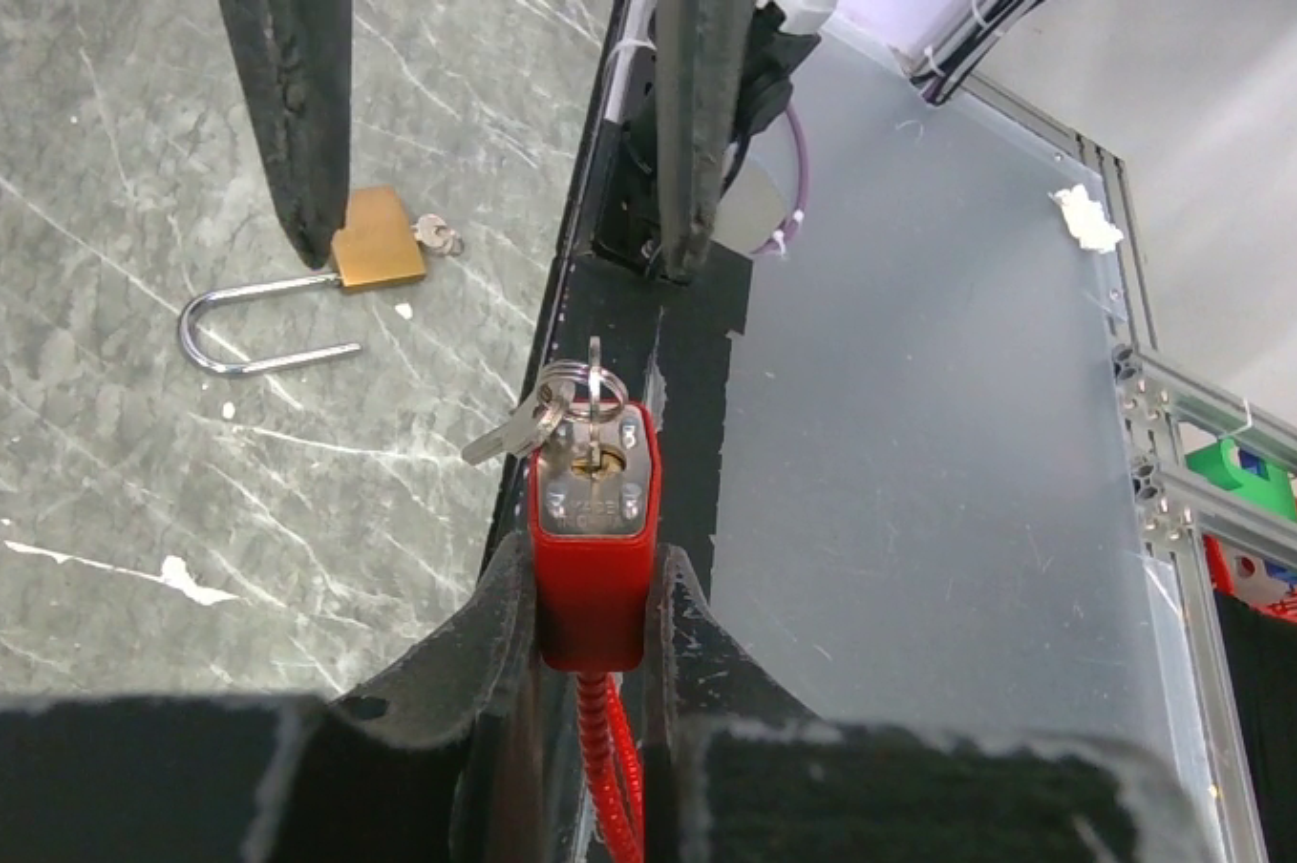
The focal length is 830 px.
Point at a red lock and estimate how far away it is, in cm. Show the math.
Pixel: (596, 468)
Edge pixels: (595, 411), (595, 671)
Size in the image = 671 - 411 = 260 px
Real size ≈ 4.0 cm
Distance from the camera = focal length · real size / size in the image = 830 · 4.0 / 260 = 12.8 cm
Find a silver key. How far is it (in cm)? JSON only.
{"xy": [547, 399], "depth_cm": 12.4}
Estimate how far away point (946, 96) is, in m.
0.773
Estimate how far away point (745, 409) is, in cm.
52.1
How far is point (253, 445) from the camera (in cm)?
38.5
